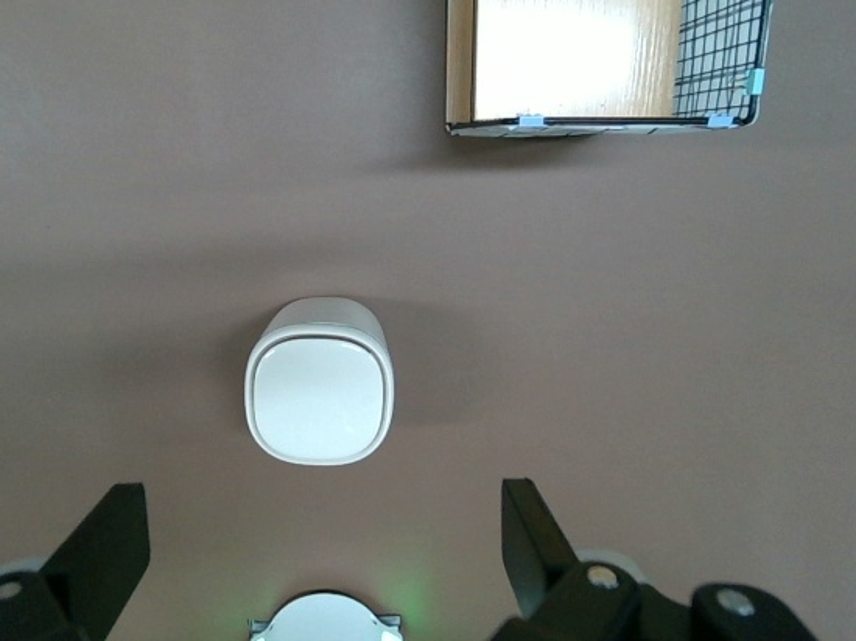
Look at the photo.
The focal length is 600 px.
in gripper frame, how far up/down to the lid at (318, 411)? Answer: 122 millimetres down
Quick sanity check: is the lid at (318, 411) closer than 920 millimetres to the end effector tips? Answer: yep
